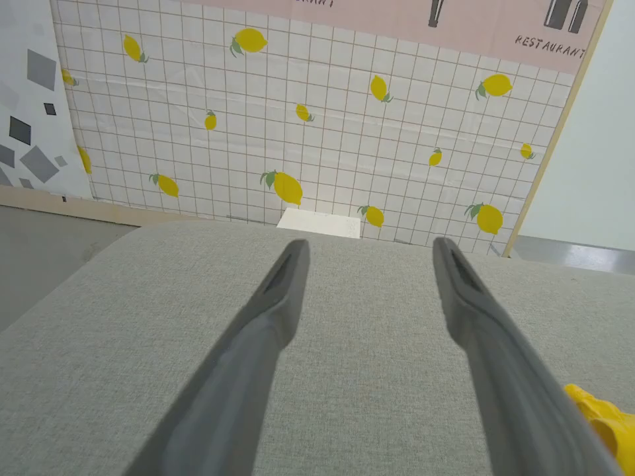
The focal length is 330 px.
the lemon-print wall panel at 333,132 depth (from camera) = 82.9 centimeters.
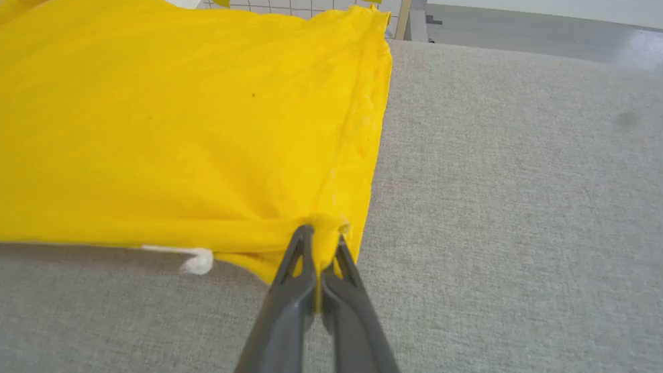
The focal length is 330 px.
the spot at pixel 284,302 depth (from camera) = 7.3 centimeters.
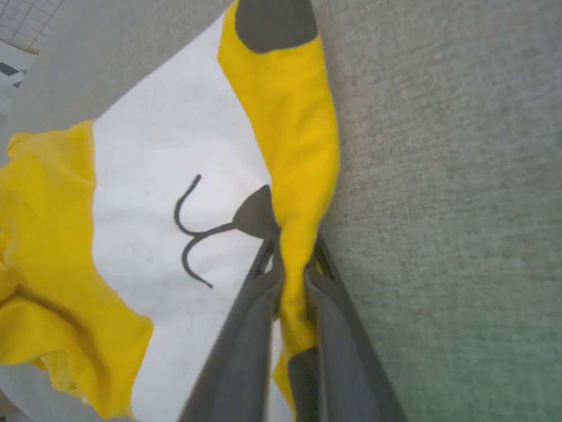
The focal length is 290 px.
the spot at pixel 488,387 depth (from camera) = 7.0 centimeters.
